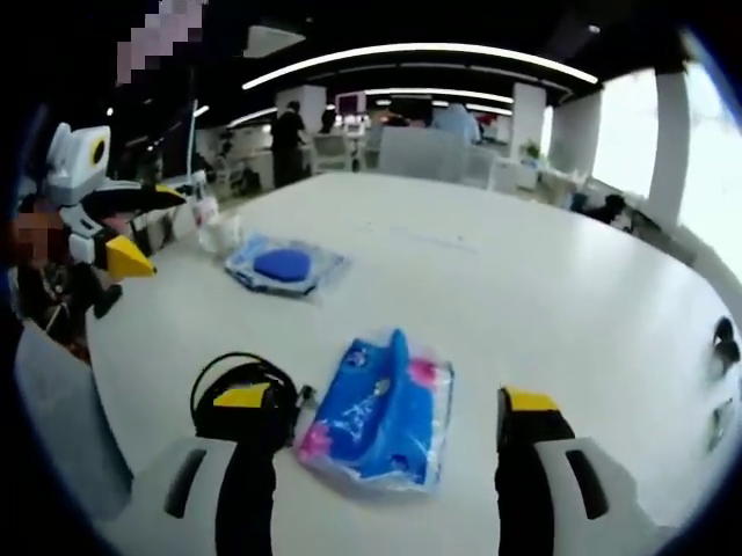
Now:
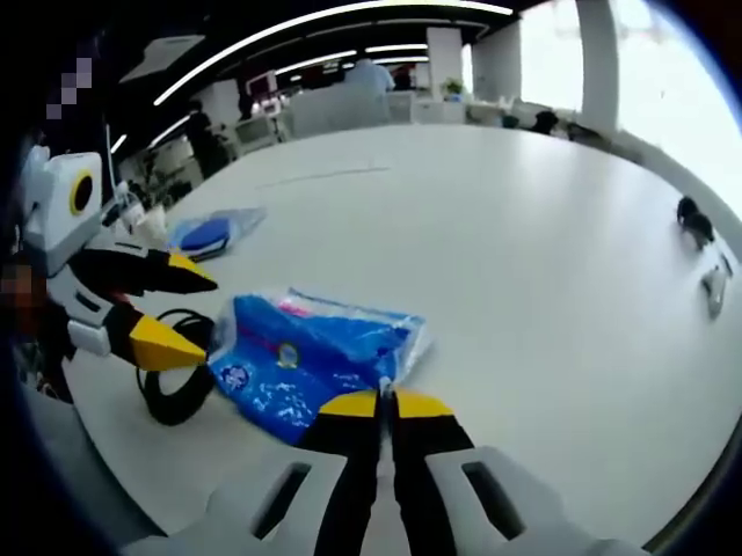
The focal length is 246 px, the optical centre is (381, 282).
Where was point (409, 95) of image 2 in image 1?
[492, 154]
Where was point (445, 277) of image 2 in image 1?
hidden
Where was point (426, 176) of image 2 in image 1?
[508, 270]
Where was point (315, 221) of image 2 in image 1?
[403, 297]
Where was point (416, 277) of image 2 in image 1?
[490, 391]
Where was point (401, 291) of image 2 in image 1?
[475, 402]
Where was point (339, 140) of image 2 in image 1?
[423, 192]
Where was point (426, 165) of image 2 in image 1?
[508, 254]
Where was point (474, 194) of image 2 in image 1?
[549, 304]
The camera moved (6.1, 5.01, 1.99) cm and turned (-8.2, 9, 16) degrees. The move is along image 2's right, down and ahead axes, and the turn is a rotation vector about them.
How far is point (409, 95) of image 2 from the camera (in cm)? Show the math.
Same point in image 1: (492, 154)
Lens distortion: too large to triangulate
Depth ≈ 162.2 cm
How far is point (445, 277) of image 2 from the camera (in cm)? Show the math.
Same point in image 1: hidden, so can't triangulate
Depth ≈ 20.6 cm
